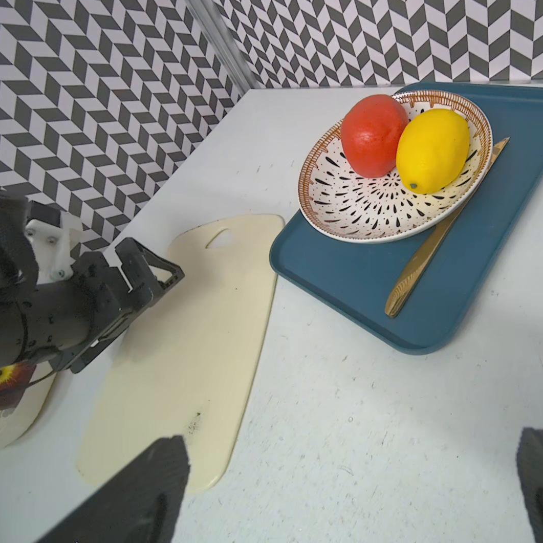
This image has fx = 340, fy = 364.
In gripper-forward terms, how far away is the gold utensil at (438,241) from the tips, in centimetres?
20.9cm
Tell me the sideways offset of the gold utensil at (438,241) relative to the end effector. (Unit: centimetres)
Right by 10.9cm
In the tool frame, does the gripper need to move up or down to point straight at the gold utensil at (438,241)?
Down
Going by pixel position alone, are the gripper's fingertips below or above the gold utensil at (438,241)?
Below
